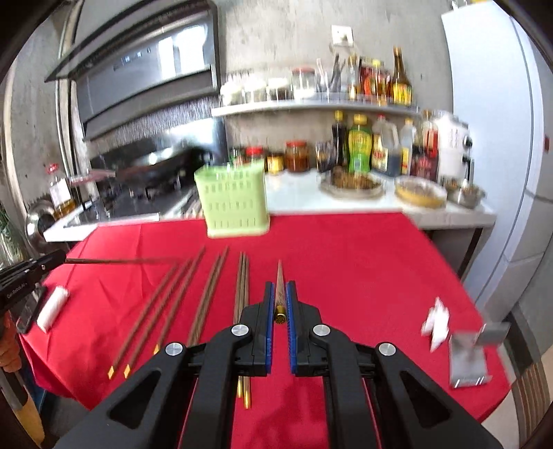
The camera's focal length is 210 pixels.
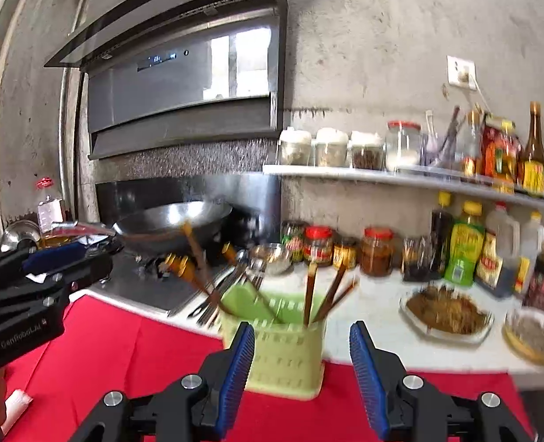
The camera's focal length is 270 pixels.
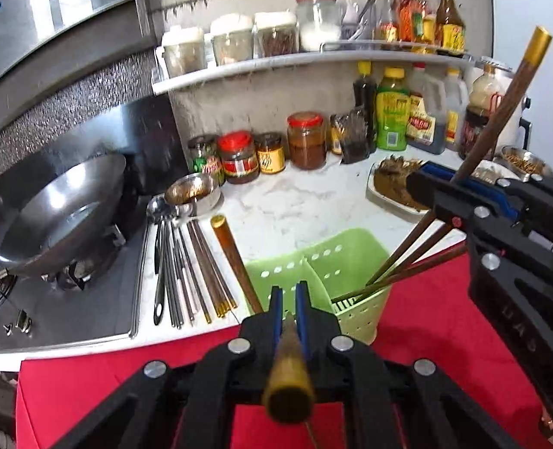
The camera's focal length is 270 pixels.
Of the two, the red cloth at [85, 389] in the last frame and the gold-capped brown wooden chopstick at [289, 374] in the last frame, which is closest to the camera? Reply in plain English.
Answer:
The closer one is the gold-capped brown wooden chopstick.
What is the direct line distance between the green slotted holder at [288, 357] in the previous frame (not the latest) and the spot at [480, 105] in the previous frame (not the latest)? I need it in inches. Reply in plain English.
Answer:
31.6 inches or so.
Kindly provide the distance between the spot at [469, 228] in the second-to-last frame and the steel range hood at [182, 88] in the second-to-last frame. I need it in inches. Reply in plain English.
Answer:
About 37.9 inches apart.
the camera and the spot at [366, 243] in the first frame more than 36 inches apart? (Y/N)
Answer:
N.
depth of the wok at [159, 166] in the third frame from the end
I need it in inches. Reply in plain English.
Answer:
24.2 inches, roughly.
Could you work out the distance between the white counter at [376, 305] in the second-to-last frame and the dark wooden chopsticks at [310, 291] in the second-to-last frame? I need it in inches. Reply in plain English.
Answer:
Just about 15.6 inches.
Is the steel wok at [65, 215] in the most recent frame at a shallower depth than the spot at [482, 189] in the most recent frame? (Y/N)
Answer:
N.
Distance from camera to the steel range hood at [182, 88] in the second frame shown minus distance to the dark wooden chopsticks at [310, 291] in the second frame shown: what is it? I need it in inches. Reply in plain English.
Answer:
Roughly 21.4 inches farther from the camera.
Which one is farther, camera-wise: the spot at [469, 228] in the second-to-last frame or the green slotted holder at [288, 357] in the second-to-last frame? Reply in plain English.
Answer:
The spot at [469, 228] in the second-to-last frame sits farther back.
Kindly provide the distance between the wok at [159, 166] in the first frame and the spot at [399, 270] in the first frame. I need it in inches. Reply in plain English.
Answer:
About 29.1 inches.
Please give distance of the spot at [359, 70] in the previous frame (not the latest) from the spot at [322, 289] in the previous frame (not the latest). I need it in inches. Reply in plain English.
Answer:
24.3 inches
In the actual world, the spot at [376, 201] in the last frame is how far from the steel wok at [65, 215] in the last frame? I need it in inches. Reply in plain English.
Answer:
Around 28.5 inches, point to point.
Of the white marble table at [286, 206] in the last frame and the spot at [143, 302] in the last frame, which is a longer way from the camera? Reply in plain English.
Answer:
Looks like the white marble table at [286, 206] in the last frame.
